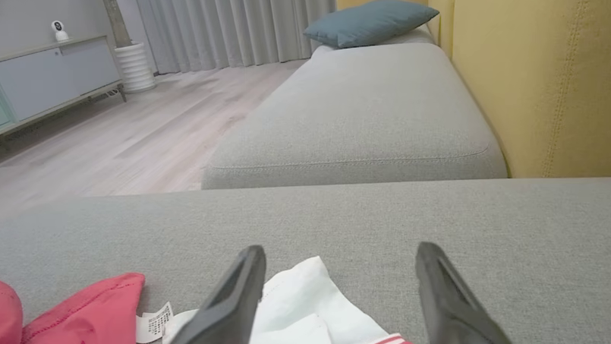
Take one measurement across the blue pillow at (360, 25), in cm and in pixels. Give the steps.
Actual span ≈ 52.7 cm
Edges: (313, 39), (428, 7)
Span in the image = √((428 − 313)² + (39 − 7)²) = 119 px
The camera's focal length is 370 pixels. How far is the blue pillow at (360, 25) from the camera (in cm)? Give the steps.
Depth = focal length × actual span ÷ span in the image = 370 × 52.7 ÷ 119 = 163.9 cm
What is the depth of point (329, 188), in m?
0.473
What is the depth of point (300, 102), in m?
0.865
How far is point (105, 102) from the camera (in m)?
3.014
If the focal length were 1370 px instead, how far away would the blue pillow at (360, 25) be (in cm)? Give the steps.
Depth = focal length × actual span ÷ span in the image = 1370 × 52.7 ÷ 119 = 606.7 cm
